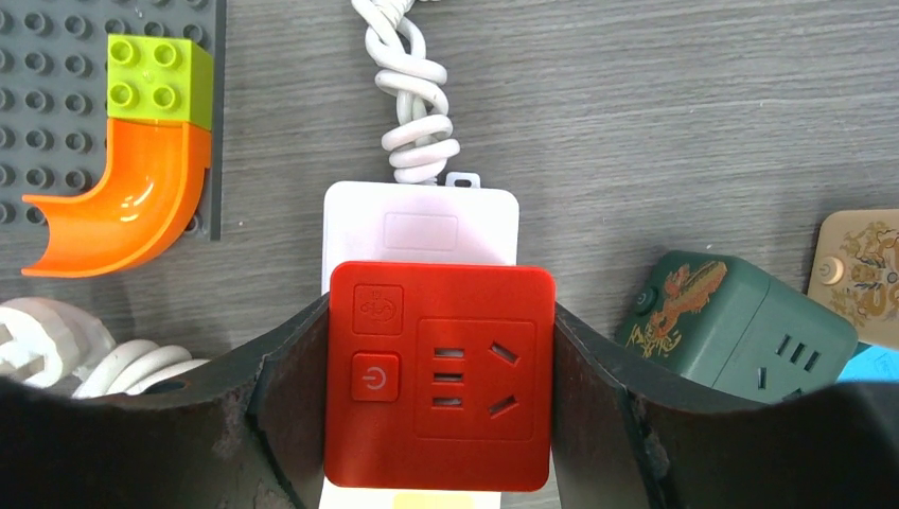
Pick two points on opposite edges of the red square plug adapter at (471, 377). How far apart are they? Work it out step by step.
Actual span: about 5.7 cm
Edge pixels: (328, 373), (551, 380)
Span in pixels = sqrt((551 - 328)^2 + (380 - 373)^2) = 223 px
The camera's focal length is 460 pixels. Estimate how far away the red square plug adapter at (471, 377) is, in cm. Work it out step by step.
Distance from the camera = focal length * actual span / span in pixels = 460 * 5.7 / 223 = 11.8 cm
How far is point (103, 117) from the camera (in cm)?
19.6
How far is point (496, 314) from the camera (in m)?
0.117
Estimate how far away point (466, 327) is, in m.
0.116
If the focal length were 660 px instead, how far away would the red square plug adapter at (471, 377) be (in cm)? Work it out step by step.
Distance from the camera = focal length * actual span / span in pixels = 660 * 5.7 / 223 = 16.9 cm
